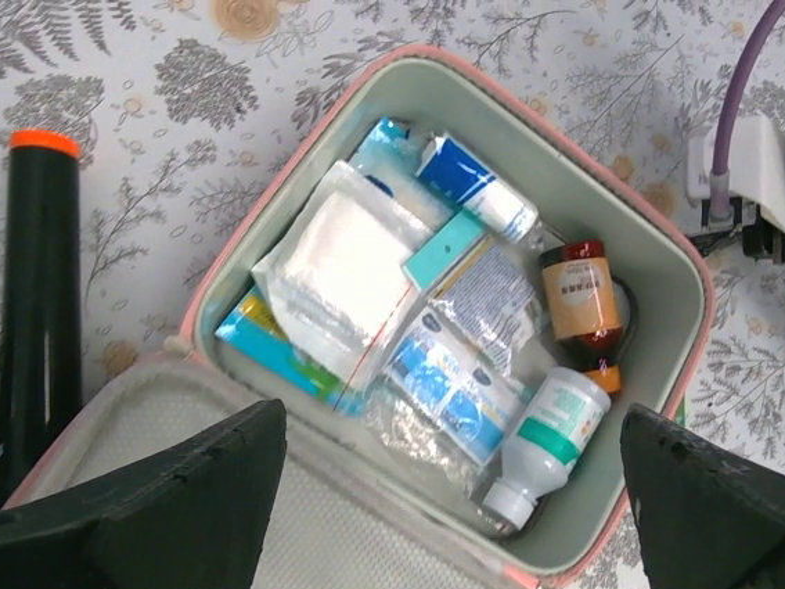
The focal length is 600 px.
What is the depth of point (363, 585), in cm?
29.4
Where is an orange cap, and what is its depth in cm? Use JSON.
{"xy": [36, 137], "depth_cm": 31.9}
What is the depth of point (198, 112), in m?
0.37
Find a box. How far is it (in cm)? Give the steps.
Position in the image: (386, 582)
Edges: (215, 263), (590, 559)
Apparent size = √((590 - 215)² + (559 - 263)²) = 478 px
Actual size ≈ 25.0 cm
Distance = focal length · actual size / apparent size = 600 · 25.0 / 478 = 31.4 cm
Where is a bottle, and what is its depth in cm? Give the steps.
Position in the image: (542, 451)
Edges: (500, 517), (586, 378)
Apparent size = √((586 - 500)² + (517 - 378)²) = 163 px
Actual size ≈ 10.0 cm
Distance = focal length · actual size / apparent size = 600 · 10.0 / 163 = 36.8 cm
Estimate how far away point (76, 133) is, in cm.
35.2
